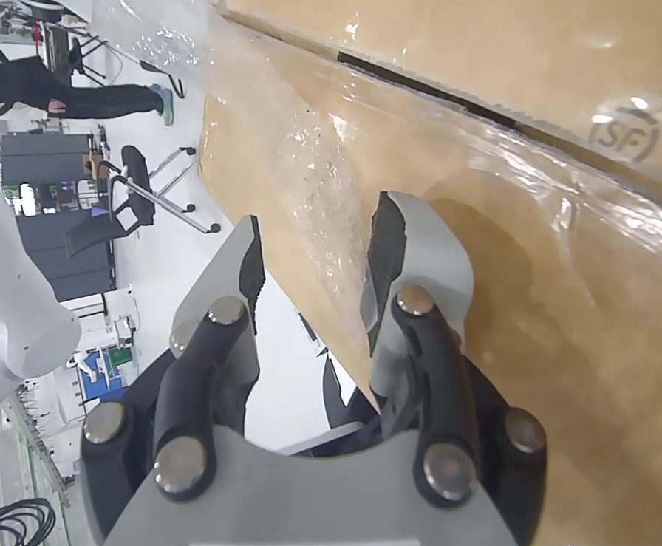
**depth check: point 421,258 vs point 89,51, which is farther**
Point 89,51 is deeper.

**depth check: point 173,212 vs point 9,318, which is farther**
Point 173,212 is deeper.

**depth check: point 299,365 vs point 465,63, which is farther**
Point 299,365 is deeper.

